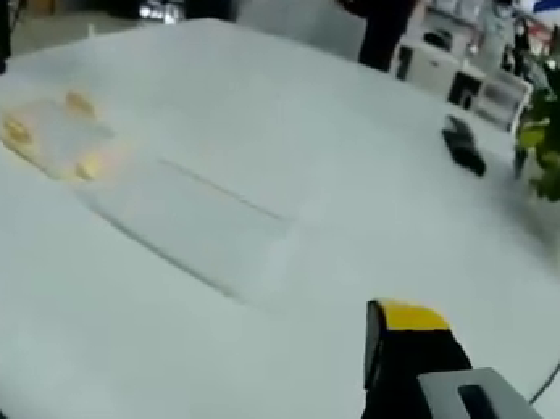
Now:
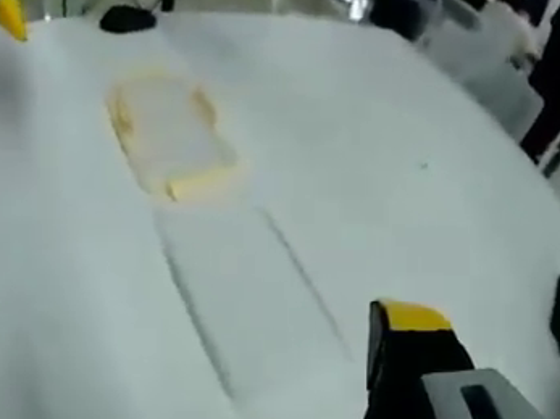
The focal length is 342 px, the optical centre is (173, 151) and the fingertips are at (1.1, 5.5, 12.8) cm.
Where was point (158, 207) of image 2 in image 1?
[77, 188]
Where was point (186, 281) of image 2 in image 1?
[135, 231]
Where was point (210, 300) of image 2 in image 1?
[163, 235]
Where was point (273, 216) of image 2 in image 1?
[178, 162]
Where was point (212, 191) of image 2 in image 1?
[117, 161]
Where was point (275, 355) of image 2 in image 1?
[244, 254]
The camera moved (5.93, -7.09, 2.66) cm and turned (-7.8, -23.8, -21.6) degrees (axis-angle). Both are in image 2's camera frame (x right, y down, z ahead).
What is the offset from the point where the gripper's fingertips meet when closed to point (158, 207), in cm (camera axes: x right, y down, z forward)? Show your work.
Match in image 1: (77, 188)
Lens distortion: small
Without the rotation = (77, 188) rotated by (7.8, 23.8, 21.6) degrees = (221, 131)
Disparity in y = 131 - 207 = -76 px
Pixels from centre = 131 - 151 = -20 px
Depth = (focal length × move down - pixels from centre × move ahead) / disparity = (342 × (-7.09) - (-20) × 2.66) / (-76) = (-2424.78 - (-53.2)) / (-76) = -2371.58 / (-76) = 31.2 cm
Right of the camera = (x - centre x) × depth / focal length = (158 - 173) × 31.2 / 342 = -1.4 cm
Down from the camera = (y - centre y) × depth / focal length = (207 - 151) × 31.2 / 342 = 5.1 cm
Offset = (right, down, depth) - fingertips = (-1.4, 5.1, 31.2) - (1.1, 5.5, 12.8) = (-2.5, -0.4, 18.4) cm
Is that point where the fingertips would close? no
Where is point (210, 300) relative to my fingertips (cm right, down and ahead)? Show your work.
Match in image 1: (163, 235)
Lens distortion: too large to triangulate
Estimated depth ≈ 24.8 cm
Right of the camera ≈ 2.9 cm
Down from the camera ≈ 11.6 cm
Offset = (right, down, depth) - fingertips = (2.9, 11.6, 24.8) - (1.1, 5.5, 12.8) = (1.8, 6.1, 12.0) cm
Is that point where the fingertips would close? no
